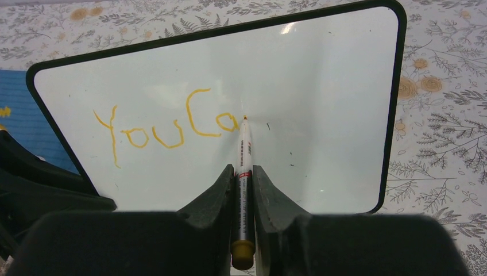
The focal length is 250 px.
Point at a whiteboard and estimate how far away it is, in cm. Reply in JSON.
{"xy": [142, 107], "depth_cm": 21.3}
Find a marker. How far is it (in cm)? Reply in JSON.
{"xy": [242, 241], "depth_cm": 9.1}
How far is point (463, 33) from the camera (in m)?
0.390
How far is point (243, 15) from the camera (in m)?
0.469
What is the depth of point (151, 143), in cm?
22.9
